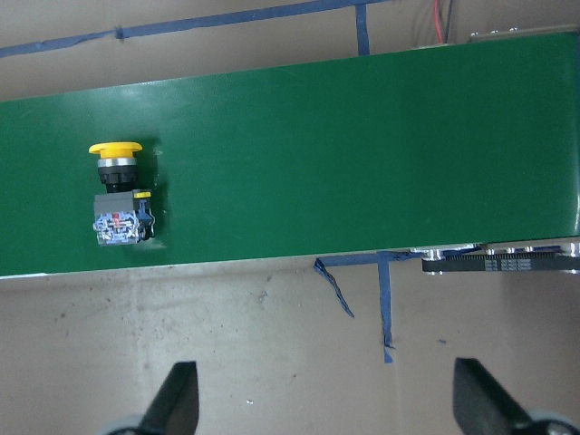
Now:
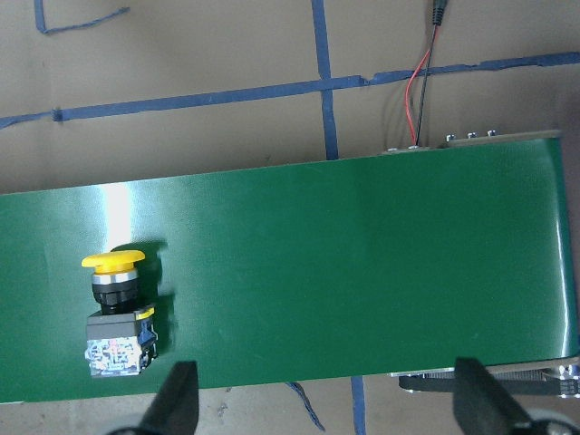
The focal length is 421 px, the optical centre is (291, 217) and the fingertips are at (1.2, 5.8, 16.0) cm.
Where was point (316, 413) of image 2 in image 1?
[347, 301]
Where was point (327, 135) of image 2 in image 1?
[360, 47]
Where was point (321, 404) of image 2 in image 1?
[351, 294]
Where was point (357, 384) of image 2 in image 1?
[384, 276]
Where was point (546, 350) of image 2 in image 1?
[559, 229]
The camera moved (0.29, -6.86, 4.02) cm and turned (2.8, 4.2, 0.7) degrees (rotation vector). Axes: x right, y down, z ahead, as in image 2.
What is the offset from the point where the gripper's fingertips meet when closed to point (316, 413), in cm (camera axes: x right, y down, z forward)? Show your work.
In image 1: (347, 301)
Lens distortion: small
Without the rotation = (347, 301) rotated by (-2.8, -4.2, -0.7) degrees = (317, 321)
Shift in y = 321 - 413 = -92 px
Pixels from centre = 321 - 217 = 104 px
Depth = (focal length * move down - pixels from centre * move ahead) / shift = (421 * (-6.86) - 104 * 4.02) / (-92) = (-2888.06 - 418.08) / (-92) = -3306.14 / (-92) = 35.9 cm
Right of the camera = (x - centre x) * depth / focal length = (316 - 291) * 35.9 / 421 = 2.1 cm
Down from the camera = (y - centre y) * depth / focal length = (413 - 217) * 35.9 / 421 = 16.7 cm
Offset = (right, down, depth) - fingertips = (2.1, 16.7, 35.9) - (1.2, 5.8, 16.0) = (0.9, 10.9, 19.9) cm
Between the fingers? no
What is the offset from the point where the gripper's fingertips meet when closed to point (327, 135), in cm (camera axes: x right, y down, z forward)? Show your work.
In image 1: (360, 47)
Lens distortion: small
Without the rotation = (360, 47) rotated by (-2.8, -4.2, -0.7) degrees = (326, 71)
Shift in y = 71 - 135 = -64 px
Pixels from centre = 71 - 217 = -146 px
Depth = (focal length * move down - pixels from centre * move ahead) / shift = (421 * (-6.86) - (-146) * 4.02) / (-64) = (-2888.06 - (-586.92)) / (-64) = -2301.14 / (-64) = 36.0 cm
Right of the camera = (x - centre x) * depth / focal length = (327 - 291) * 36.0 / 421 = 3.1 cm
Down from the camera = (y - centre y) * depth / focal length = (135 - 217) * 36.0 / 421 = -7.0 cm
Offset = (right, down, depth) - fingertips = (3.1, -7.0, 36.0) - (1.2, 5.8, 16.0) = (1.9, -12.8, 20.0) cm
Between the fingers? no
